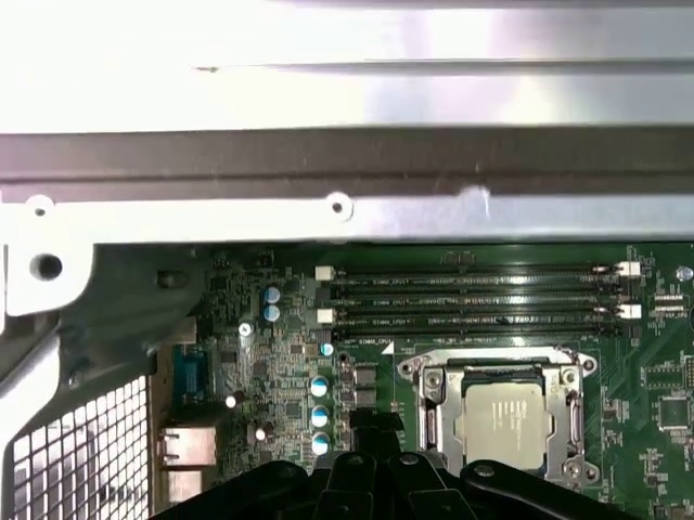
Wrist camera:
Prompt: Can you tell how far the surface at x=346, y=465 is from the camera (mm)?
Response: 107 mm

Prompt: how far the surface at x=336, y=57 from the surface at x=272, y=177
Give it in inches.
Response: 0.9 in

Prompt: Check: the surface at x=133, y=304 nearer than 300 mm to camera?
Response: Yes

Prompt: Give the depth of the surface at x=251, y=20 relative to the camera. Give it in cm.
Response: 6.8 cm

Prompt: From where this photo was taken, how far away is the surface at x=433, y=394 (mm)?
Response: 215 mm

